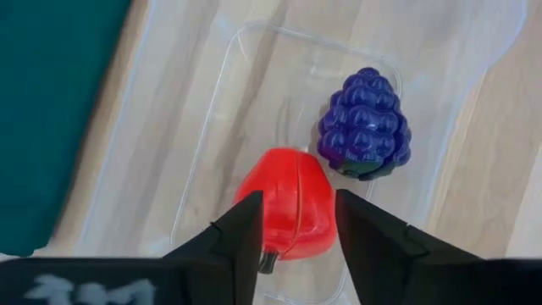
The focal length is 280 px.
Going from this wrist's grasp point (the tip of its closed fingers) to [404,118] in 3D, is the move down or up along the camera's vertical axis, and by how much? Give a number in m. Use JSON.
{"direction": "up", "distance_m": 0.036}

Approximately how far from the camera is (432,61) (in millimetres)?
176

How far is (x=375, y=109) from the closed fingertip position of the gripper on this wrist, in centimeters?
6.4

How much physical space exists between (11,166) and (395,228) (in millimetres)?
217

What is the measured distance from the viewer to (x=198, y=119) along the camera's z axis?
0.18 meters

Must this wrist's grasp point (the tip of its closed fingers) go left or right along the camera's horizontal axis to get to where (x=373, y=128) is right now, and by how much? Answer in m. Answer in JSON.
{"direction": "right", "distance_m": 0.038}

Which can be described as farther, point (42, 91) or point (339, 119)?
point (42, 91)

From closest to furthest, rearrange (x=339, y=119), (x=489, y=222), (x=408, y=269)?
(x=408, y=269), (x=339, y=119), (x=489, y=222)

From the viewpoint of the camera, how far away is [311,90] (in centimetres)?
17.8

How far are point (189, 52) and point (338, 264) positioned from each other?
0.17 meters

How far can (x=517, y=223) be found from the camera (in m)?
0.17

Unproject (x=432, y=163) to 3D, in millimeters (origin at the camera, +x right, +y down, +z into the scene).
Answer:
(102, 6, 175)

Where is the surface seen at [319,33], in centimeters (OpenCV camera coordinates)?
(3.1, -7.8, 17.8)

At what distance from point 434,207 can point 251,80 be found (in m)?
0.14

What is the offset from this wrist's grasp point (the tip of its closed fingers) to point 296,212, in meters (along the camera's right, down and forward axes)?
(0.000, 0.007, 0.011)

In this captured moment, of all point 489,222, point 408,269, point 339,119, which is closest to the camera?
point 408,269

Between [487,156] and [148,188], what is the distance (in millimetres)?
220

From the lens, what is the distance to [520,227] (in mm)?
173

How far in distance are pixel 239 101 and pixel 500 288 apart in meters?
0.16

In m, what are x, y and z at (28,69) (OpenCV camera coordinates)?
(-0.156, -0.054, 0.175)

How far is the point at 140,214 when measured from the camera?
180 millimetres

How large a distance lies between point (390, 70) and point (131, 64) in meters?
0.17

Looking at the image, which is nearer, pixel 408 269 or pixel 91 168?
pixel 408 269

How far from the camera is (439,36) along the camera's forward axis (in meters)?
0.18

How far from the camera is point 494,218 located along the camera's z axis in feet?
0.57

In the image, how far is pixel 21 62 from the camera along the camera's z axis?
175 millimetres

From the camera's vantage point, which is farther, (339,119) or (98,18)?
(98,18)
